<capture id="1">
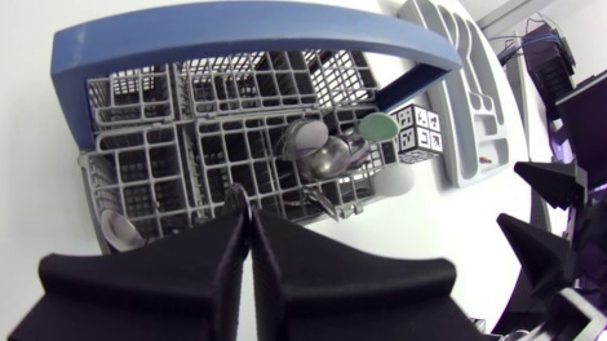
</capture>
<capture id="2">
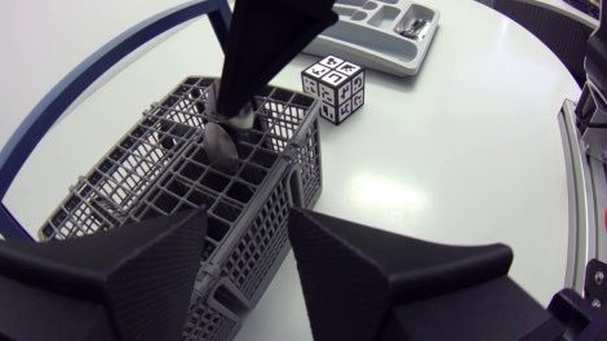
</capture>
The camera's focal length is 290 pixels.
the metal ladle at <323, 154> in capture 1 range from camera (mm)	190
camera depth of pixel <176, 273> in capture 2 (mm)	73
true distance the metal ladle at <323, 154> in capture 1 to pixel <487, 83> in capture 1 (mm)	613
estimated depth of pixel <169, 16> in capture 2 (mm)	139
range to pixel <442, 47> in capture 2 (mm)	484
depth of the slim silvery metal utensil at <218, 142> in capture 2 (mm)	176
